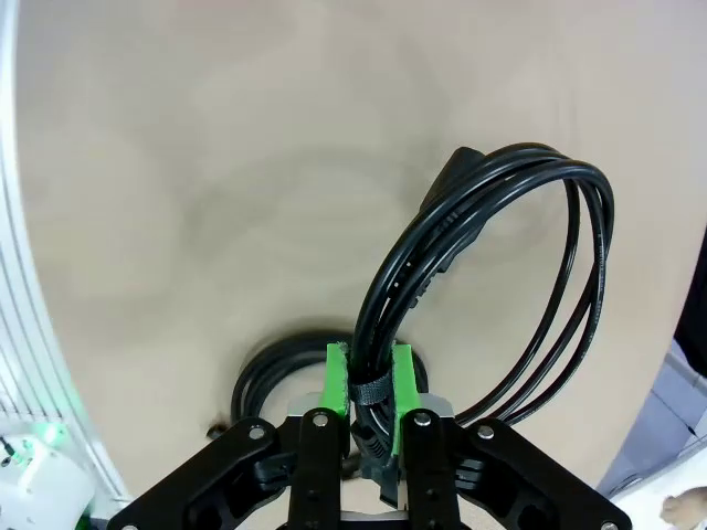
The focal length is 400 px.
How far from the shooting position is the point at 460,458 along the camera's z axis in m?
0.101

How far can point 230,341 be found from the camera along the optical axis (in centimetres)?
25.5

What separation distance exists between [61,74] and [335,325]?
24.2 centimetres

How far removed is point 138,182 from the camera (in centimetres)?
20.4

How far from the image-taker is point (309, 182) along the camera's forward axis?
0.730 feet

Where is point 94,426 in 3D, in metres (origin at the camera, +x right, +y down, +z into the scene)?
(-0.217, 0.124, 0.267)

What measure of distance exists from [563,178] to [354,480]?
1.027 feet

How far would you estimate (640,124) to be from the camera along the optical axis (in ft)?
0.783

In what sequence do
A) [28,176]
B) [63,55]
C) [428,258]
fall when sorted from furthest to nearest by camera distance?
[28,176] > [63,55] > [428,258]

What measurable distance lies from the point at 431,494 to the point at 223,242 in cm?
18.8

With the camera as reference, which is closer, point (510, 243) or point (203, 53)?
point (203, 53)

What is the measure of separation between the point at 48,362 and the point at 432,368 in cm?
46.2

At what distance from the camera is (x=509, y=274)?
0.888ft

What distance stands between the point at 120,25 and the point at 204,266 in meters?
0.157

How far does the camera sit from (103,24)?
16.1 centimetres

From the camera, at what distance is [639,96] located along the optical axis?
229mm

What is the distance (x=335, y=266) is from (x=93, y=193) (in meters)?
0.158

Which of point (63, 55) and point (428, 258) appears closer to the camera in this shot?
point (428, 258)

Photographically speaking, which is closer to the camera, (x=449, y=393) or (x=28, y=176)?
(x=28, y=176)

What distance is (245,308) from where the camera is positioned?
0.247m

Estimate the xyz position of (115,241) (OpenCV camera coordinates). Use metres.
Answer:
(-0.147, -0.023, 0.214)

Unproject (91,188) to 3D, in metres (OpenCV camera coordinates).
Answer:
(-0.158, -0.055, 0.199)

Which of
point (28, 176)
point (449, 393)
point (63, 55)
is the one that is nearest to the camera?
point (63, 55)
